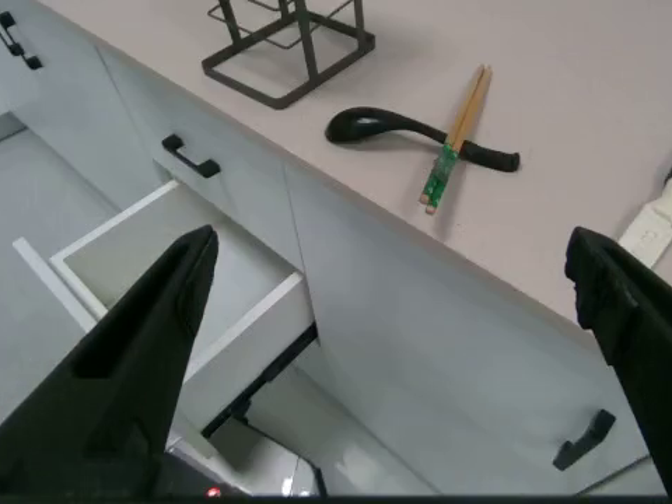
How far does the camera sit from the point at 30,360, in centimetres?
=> 121.5 centimetres.
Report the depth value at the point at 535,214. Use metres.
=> 0.339 metres.
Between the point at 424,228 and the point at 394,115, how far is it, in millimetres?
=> 103 millimetres.
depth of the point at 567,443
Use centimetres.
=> 37.8 centimetres.
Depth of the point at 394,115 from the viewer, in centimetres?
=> 37.5 centimetres.
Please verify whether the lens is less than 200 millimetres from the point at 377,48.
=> No.
